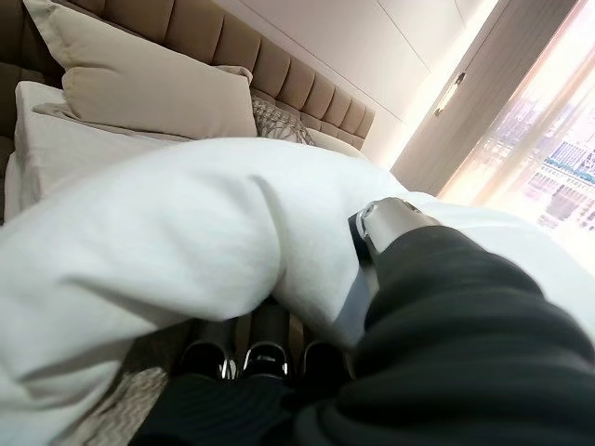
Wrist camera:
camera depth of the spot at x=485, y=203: 2.46 m
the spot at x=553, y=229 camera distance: 2.24 m
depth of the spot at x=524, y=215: 2.33 m
